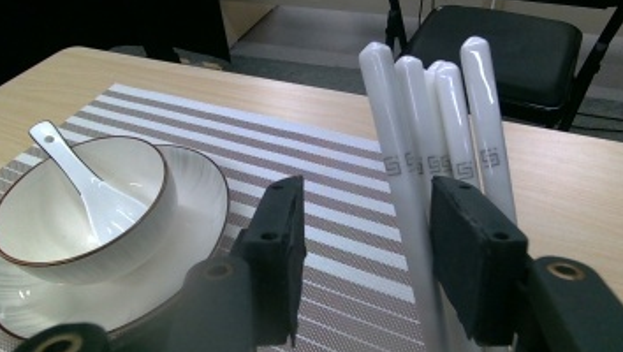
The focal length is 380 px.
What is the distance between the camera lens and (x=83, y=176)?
296 millimetres

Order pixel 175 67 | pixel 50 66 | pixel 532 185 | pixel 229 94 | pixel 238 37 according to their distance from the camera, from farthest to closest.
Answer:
pixel 238 37 → pixel 50 66 → pixel 175 67 → pixel 229 94 → pixel 532 185

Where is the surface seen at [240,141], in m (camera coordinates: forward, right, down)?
(0.402, -0.073, -0.035)

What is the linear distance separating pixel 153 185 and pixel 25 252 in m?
0.09

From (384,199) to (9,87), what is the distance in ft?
1.77

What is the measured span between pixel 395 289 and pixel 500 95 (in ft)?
2.21

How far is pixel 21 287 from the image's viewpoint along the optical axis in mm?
292

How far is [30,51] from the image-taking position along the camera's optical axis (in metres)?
1.39

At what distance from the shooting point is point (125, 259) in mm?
248

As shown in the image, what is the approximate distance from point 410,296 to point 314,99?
0.26 m

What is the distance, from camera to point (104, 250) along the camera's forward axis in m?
0.23

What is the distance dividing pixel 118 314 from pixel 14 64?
57.78 inches

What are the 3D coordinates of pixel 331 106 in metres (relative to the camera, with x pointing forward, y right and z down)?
(0.426, 0.023, -0.077)

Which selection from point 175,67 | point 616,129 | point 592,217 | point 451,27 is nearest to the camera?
point 592,217

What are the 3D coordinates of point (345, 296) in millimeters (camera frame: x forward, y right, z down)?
(270, 25, 86)

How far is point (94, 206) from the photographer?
0.963 ft

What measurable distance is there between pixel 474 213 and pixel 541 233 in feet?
0.84

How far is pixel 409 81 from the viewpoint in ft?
0.30

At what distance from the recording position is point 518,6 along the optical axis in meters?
1.25

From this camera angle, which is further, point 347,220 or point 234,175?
point 234,175

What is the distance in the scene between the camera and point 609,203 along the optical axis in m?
0.29

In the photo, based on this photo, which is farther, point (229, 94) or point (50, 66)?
point (50, 66)

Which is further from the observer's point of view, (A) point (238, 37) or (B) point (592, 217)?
(A) point (238, 37)
